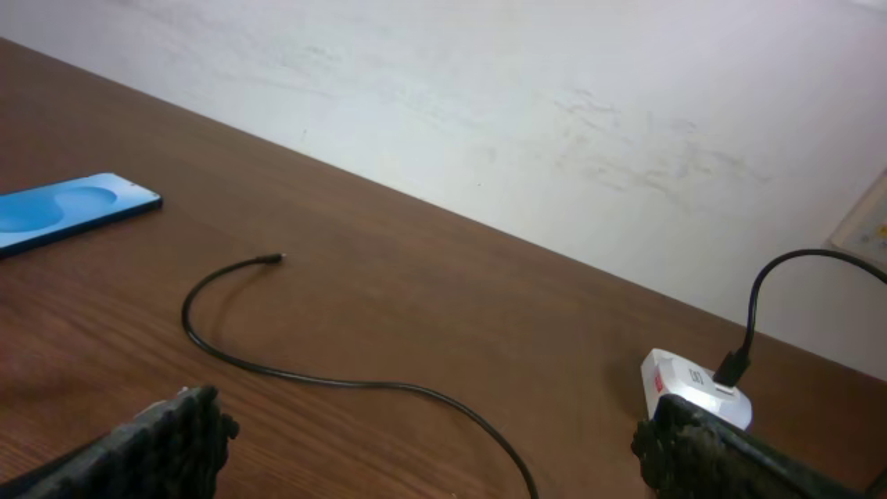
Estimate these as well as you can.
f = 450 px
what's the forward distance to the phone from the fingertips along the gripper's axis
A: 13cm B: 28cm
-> B: 28cm
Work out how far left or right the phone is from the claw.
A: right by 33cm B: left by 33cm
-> B: left by 33cm
